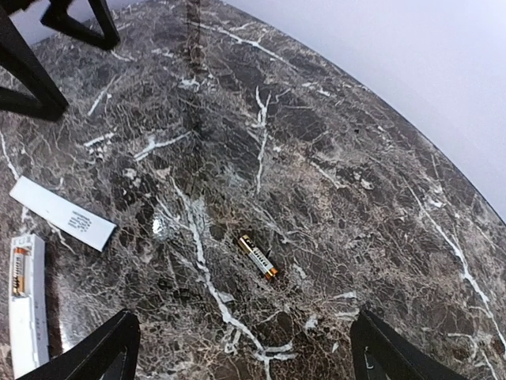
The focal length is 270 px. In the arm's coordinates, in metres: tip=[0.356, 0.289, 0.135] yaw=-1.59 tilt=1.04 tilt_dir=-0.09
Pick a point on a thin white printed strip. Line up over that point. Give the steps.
Thin white printed strip: pixel (73, 219)
Going straight down, the gripper lands at: (230, 340)
Offset right in the image ≈ -0.155 m
Offset up in the image ≈ 0.092 m
Image right, in the arm's axes = (cos(yaw), sin(yaw)) = (cos(-1.59), sin(-1.59)) = (-0.019, -1.000)
Image up, in the arm's axes = (-sin(yaw), cos(yaw)) = (1.000, -0.019)
Move = offset right × image right + offset up × image up = -0.155 × (-0.019, -1.000) + 0.092 × (1.000, -0.019) = (0.095, 0.153) m
Target = tip + move = (0.356, 0.289) + (0.095, 0.153) = (0.451, 0.442) m
Distance to move = √(0.095² + 0.153²) = 0.180 m
Lined up to begin with (within 0.02 m)? 0.180 ≥ 0.02, so no
